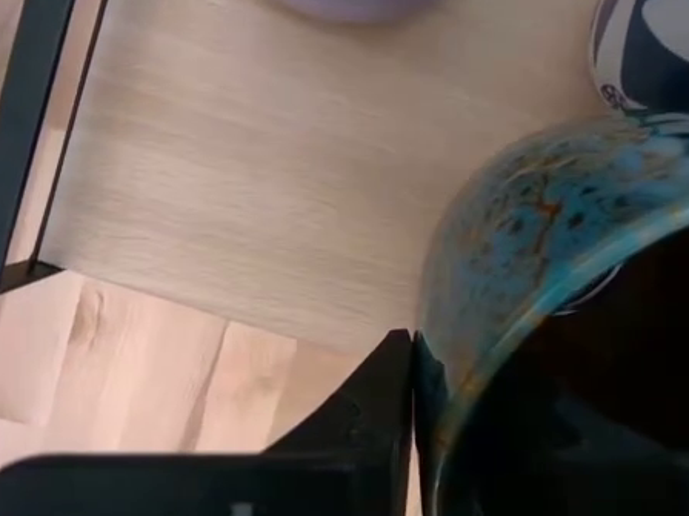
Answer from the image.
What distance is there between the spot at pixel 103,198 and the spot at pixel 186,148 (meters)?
I'd say 0.033 meters.
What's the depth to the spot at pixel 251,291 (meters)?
Roughly 0.180 meters from the viewpoint.
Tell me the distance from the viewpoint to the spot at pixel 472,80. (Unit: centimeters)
Estimated at 17.0 centimeters.
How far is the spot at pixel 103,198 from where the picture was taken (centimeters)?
Estimated at 17.4 centimeters.
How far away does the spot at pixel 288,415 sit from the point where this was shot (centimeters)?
Approximately 34.2 centimeters.
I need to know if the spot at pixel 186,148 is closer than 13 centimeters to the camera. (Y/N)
N.
